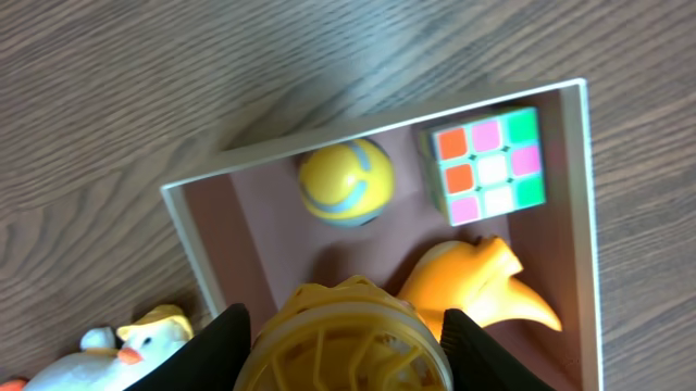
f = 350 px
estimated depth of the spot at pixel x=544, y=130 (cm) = 18.9
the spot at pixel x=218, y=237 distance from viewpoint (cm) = 19.6
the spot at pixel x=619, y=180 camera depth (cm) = 26.3
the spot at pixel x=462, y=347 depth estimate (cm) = 7.8
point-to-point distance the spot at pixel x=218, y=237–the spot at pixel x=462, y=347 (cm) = 15.4
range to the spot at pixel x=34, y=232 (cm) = 25.2
